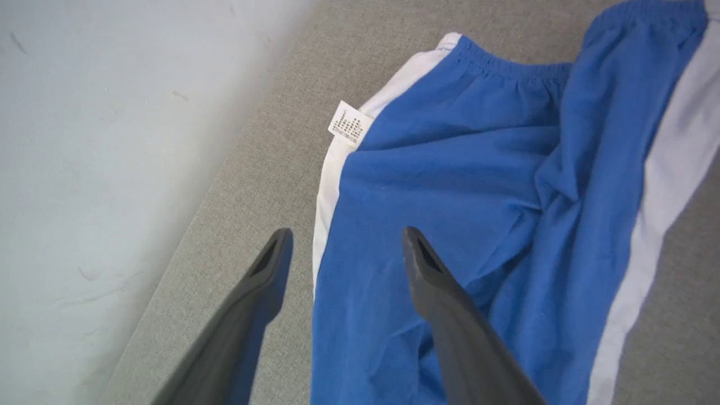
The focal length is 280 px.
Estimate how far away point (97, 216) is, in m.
0.28
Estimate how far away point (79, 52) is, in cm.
19.6
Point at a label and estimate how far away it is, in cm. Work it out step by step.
Position in the image: (350, 124)
Edge pixels: (342, 136), (357, 110)
Apparent span = √((357 − 342)² + (136 − 110)²) = 30 px
Physical span ≈ 2.3 cm
Depth = focal length × physical span ÷ apparent span = 280 × 2.3 ÷ 30 = 21.5 cm
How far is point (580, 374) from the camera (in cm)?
13.4
